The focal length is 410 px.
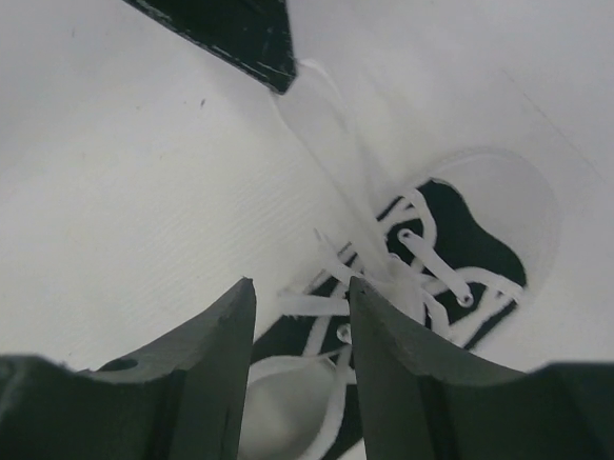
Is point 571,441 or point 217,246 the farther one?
point 217,246

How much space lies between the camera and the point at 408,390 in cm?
6.3

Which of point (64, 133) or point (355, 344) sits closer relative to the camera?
point (355, 344)

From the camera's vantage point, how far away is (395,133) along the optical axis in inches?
10.61

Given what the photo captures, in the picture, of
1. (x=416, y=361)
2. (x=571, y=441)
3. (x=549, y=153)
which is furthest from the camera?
(x=549, y=153)

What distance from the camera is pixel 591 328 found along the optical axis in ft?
0.760

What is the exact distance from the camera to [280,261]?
265 mm

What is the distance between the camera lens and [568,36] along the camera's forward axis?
0.865 ft

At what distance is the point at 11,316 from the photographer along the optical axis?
28.8 cm

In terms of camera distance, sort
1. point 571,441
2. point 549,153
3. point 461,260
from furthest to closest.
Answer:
point 549,153 → point 461,260 → point 571,441

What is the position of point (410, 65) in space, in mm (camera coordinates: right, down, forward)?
(69, -110, 276)

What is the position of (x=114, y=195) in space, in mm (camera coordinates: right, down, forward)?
(-138, -25, 292)

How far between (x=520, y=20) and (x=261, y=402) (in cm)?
29.2

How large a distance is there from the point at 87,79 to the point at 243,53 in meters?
0.207

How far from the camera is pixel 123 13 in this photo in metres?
0.320

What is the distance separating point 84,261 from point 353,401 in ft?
0.698

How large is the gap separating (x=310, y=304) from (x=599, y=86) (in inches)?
8.96

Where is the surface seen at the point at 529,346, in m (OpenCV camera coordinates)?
(0.129, 0.068, 0.235)

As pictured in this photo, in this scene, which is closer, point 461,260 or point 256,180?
point 461,260

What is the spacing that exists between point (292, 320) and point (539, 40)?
0.785 feet

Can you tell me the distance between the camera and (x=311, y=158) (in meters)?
0.275

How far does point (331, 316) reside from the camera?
185 mm

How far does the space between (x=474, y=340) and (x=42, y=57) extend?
369mm
